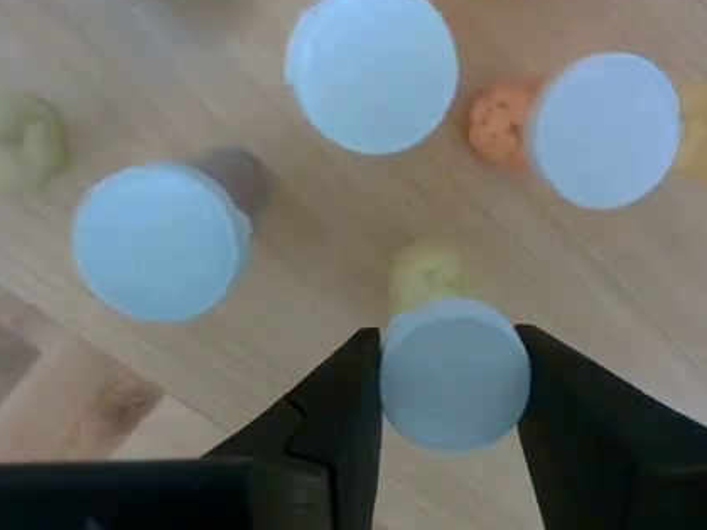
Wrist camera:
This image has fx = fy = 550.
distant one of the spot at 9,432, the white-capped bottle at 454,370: the spot at 9,432
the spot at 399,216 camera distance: 152 millimeters
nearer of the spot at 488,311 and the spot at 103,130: the spot at 488,311
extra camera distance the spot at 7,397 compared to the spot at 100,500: 173 millimeters
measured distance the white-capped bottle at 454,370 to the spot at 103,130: 109 millimeters
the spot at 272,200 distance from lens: 149 millimeters
